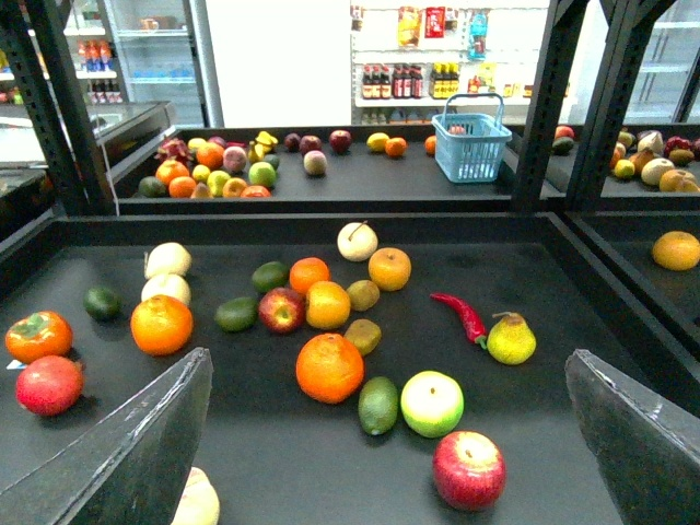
Could you tell me how far to the left or right the red apple at pixel x=469, y=471 is from the fingers? Use a full sentence.
The lateral shift required before the jaws line up with the red apple at pixel x=469, y=471 is 12.2 centimeters right.

Let me know the depth of the red apple at pixel x=469, y=471. Use a full sentence.
The red apple at pixel x=469, y=471 is at a depth of 47.1 centimeters.

I want to point straight at the red apple at pixel x=469, y=471. In my camera view, up or down? Use a full sentence.
To line up on the red apple at pixel x=469, y=471, the camera view shows the gripper should go down.

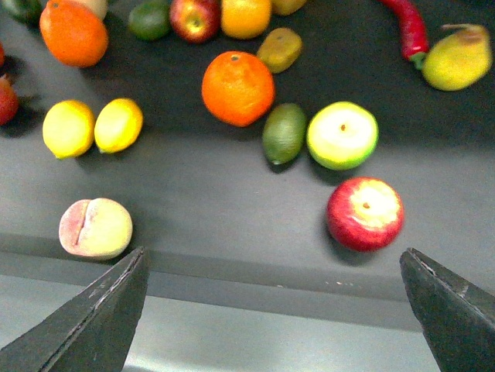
Could you tell me how far to the left or right the green apple at pixel x=342, y=134 is from the fingers? Use a full sentence.
The lateral shift required before the jaws line up with the green apple at pixel x=342, y=134 is 10.4 centimeters right.

Let me know the depth of the red apple at pixel x=364, y=214. Use a full sentence.
The red apple at pixel x=364, y=214 is at a depth of 32.5 centimeters.

I want to point straight at the pear at pixel x=457, y=57. In my camera view, up or down? Use a full sentence.
To line up on the pear at pixel x=457, y=57, the camera view shows the gripper should go up.

